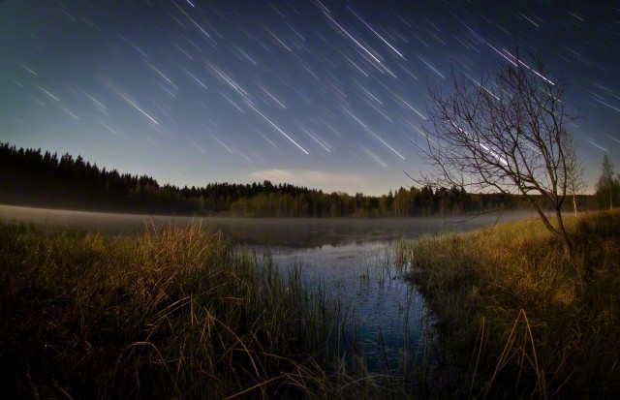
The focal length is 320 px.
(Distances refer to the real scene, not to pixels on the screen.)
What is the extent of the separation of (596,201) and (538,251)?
163 feet

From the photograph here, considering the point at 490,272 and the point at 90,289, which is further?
the point at 490,272

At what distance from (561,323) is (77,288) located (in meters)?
7.73

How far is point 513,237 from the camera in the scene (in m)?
14.6

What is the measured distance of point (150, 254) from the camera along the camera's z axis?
268 inches

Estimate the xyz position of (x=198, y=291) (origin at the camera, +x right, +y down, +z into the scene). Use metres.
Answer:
(-2.19, 1.78, 6.23)

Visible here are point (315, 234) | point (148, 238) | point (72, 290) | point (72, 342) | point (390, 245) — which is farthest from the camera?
point (315, 234)

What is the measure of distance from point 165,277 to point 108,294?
48.8 inches

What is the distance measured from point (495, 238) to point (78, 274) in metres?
16.2

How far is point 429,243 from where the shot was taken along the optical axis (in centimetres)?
1762

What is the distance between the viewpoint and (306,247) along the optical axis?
74.0 ft

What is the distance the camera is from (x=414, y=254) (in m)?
15.9

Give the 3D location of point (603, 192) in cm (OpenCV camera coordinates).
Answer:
(4050, -107, 4403)

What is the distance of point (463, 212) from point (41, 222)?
24946mm

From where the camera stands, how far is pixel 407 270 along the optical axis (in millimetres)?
13484

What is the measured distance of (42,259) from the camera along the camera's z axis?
253 inches

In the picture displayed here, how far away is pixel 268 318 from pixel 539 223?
1921 cm

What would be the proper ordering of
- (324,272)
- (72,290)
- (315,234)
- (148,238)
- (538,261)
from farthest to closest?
(315,234) → (324,272) → (538,261) → (148,238) → (72,290)

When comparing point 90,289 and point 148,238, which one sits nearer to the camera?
point 90,289

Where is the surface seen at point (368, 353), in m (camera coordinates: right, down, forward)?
(1.02, 2.67, 5.52)

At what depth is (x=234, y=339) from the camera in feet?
17.3

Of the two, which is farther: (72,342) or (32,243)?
(32,243)

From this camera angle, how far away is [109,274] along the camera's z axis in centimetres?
590
